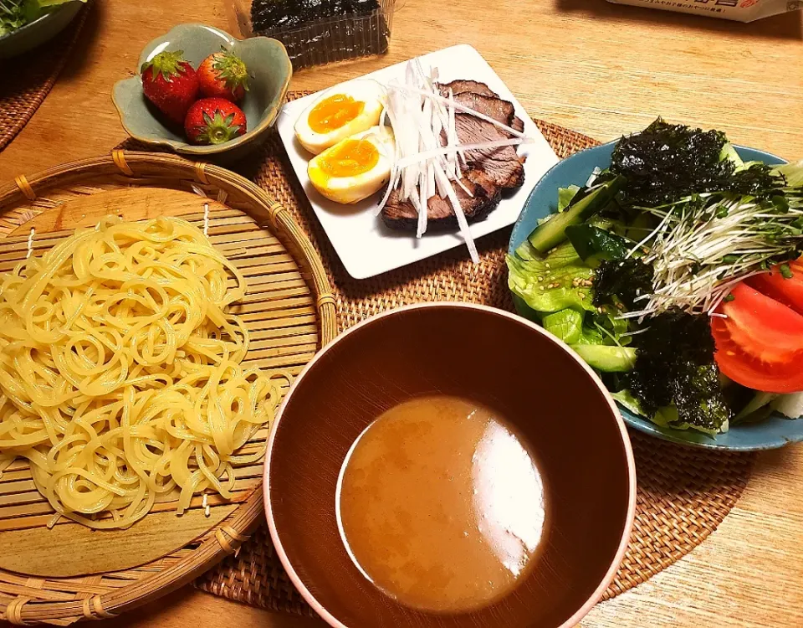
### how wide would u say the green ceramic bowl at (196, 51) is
12.4cm.

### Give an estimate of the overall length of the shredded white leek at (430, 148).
14.7cm.

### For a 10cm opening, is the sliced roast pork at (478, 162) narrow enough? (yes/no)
Yes.

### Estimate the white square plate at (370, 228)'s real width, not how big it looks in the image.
15.5cm.

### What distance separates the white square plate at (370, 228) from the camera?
46.5cm.

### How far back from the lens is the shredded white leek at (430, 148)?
48.7cm.

